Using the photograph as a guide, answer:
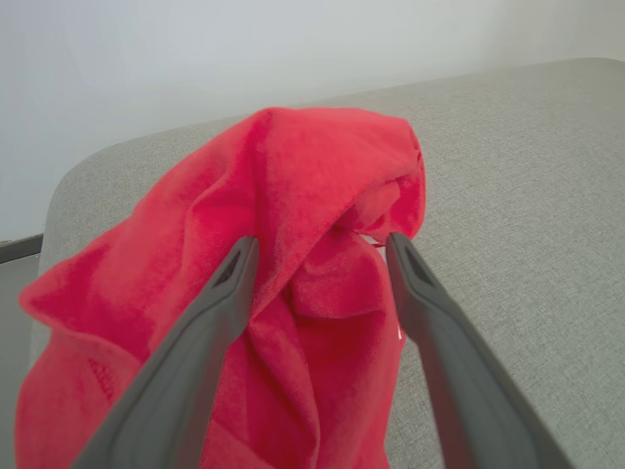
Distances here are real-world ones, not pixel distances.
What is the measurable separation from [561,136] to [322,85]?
1.541 ft

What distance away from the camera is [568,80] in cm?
49.5

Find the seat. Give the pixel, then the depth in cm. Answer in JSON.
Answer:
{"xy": [538, 195], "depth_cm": 31.8}

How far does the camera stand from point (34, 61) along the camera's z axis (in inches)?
18.97

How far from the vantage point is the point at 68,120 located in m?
0.556

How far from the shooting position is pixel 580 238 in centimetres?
28.1

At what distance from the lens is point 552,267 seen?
25.8cm

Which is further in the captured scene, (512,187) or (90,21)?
(90,21)

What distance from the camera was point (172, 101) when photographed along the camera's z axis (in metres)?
0.609

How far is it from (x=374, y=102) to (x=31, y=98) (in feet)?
1.808

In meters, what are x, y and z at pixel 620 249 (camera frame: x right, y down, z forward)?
(0.268, 0.012, 0.274)

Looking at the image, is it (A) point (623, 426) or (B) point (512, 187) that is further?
(B) point (512, 187)

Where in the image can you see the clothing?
(278, 195)

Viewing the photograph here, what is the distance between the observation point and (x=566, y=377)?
19.5 centimetres

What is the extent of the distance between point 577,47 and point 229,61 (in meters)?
0.974

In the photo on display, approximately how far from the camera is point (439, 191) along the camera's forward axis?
31.7 cm

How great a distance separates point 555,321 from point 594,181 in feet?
0.668

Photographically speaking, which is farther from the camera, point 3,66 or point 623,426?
point 3,66

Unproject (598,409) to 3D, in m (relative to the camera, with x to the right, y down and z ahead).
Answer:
(0.175, 0.106, 0.183)
